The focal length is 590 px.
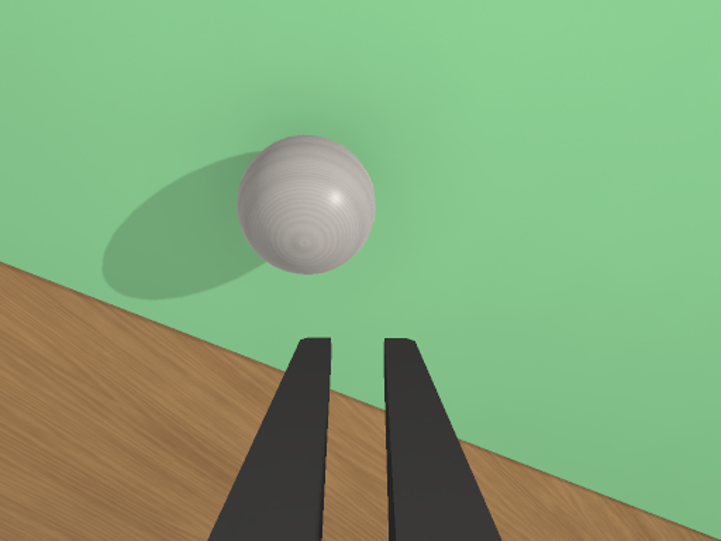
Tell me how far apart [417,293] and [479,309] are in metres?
0.025

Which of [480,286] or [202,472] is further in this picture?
[202,472]

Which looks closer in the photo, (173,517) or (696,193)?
(696,193)

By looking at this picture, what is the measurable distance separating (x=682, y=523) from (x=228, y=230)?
11.11 inches

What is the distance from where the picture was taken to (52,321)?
22.2 centimetres

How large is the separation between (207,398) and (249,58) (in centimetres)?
14.4

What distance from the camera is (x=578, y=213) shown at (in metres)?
0.198

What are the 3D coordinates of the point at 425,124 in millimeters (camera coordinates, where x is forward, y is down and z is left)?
(178, -44, -20)

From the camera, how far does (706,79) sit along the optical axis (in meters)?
0.172

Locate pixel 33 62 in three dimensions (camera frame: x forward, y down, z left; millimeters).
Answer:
(164, -58, 91)

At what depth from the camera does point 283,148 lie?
0.157 meters

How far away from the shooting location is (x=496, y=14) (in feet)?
0.526

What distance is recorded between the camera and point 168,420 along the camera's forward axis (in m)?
0.256

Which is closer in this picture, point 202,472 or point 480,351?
point 480,351

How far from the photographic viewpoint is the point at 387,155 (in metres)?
0.184

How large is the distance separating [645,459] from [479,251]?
0.497 feet

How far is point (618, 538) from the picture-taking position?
12.65 inches
